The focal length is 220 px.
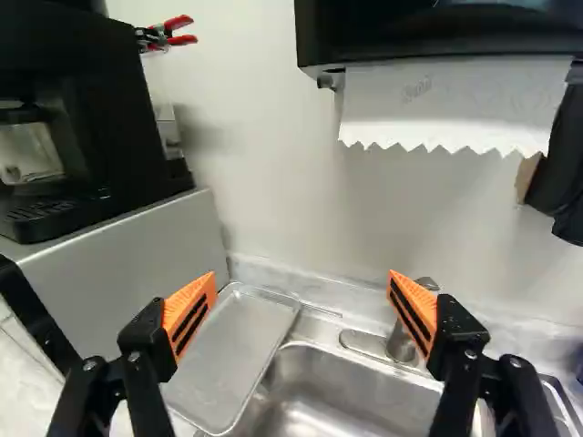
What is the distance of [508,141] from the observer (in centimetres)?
20.4

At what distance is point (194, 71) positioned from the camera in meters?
0.493

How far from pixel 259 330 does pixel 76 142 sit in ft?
1.670

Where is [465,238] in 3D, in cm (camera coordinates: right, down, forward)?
(33.1, 2.1, 43.5)

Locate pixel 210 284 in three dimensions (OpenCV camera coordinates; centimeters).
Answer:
(-7.2, 4.5, 17.6)

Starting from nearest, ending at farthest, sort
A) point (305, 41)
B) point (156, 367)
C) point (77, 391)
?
point (77, 391)
point (156, 367)
point (305, 41)

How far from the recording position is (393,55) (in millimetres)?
195

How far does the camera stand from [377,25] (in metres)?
0.186

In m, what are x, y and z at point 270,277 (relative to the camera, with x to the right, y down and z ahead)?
(-0.089, 0.145, 0.645)

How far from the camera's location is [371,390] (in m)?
0.476

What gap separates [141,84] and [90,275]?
12.91 inches

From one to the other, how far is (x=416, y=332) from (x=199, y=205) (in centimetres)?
49.3

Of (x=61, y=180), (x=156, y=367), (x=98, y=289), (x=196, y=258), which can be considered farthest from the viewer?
(x=196, y=258)

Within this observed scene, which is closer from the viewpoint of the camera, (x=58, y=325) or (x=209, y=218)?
(x=58, y=325)

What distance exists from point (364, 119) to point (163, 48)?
16.44 inches

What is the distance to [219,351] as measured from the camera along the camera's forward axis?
0.495 meters

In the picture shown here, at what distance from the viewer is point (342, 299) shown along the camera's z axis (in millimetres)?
580

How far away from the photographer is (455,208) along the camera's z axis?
419mm

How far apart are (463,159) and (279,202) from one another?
389 mm

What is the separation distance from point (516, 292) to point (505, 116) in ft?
1.388

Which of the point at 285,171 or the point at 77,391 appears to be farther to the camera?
the point at 285,171

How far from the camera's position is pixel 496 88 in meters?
0.193

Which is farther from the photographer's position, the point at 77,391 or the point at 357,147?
the point at 357,147
